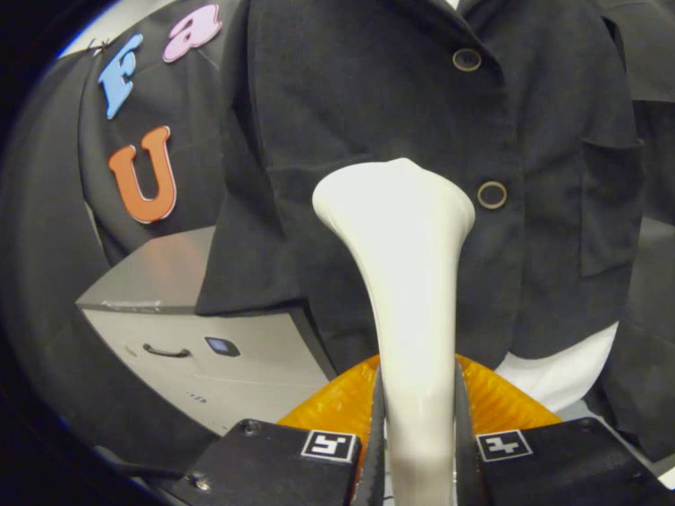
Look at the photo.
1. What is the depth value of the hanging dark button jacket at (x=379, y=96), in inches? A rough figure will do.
7 in.
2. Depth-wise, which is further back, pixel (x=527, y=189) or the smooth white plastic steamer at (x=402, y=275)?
Pixel (x=527, y=189).
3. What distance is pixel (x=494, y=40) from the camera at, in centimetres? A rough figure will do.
14 cm.
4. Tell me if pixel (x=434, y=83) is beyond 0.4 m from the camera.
Nope.
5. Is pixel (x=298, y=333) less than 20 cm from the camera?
Nope.
